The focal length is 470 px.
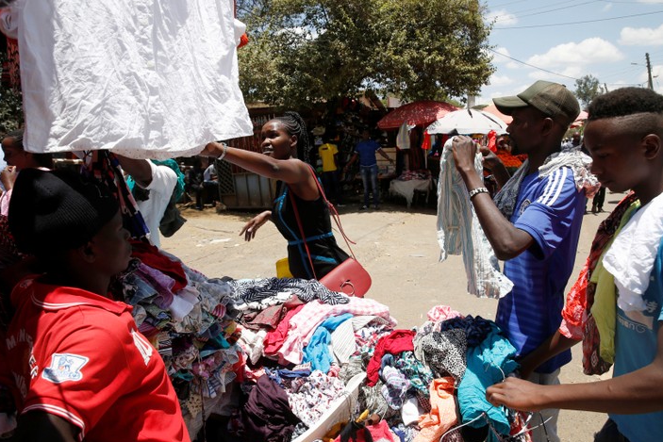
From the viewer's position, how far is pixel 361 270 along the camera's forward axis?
126 inches

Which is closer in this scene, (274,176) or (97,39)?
(97,39)

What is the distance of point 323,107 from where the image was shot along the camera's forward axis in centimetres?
1328

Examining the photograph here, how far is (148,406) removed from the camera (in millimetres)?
1258

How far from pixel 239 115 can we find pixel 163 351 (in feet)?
3.13

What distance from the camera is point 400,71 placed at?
11.6 m

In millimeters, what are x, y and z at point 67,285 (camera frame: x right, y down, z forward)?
(-745, 181, 1339)

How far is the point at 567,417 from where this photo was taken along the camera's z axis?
349cm

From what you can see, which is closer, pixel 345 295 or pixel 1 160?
pixel 345 295

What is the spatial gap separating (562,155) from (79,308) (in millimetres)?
1897

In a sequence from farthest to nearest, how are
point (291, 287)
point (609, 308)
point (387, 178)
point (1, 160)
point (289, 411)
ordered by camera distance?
point (387, 178), point (1, 160), point (291, 287), point (289, 411), point (609, 308)

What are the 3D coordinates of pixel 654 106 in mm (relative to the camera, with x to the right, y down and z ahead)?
(1019, -362, 1443)

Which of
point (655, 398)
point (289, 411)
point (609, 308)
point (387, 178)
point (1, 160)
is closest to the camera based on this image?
point (655, 398)

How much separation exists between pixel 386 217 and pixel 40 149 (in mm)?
10585

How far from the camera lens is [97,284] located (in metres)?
1.38

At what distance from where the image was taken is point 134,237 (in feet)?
6.76

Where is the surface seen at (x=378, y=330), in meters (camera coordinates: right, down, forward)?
(0.25, 0.58, 2.47)

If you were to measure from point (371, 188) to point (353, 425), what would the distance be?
12212 mm

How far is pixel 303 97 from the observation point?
39.1 ft

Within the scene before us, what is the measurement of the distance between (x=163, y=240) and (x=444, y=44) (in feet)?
26.7

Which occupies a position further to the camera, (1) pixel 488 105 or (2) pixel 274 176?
(1) pixel 488 105

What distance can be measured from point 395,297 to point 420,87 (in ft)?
25.1

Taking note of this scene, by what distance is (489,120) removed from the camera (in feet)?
35.0
